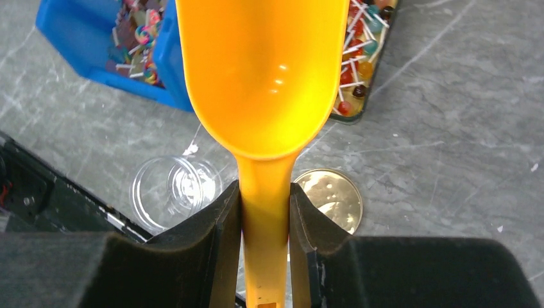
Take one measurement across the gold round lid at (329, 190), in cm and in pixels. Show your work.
True size ≈ 7.5 cm
Endpoints: (307, 171), (361, 218)
Size in the image = √((361 - 307)² + (218 - 171)²) = 72 px
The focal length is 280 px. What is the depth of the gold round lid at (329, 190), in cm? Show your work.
Depth = focal length × true size / size in the image = 280 × 7.5 / 72 = 29.2 cm
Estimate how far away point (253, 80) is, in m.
0.12
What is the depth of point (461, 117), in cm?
28.0
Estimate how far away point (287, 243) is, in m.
0.14
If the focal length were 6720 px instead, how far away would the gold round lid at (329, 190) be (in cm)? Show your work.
Depth = focal length × true size / size in the image = 6720 × 7.5 / 72 = 700.0 cm
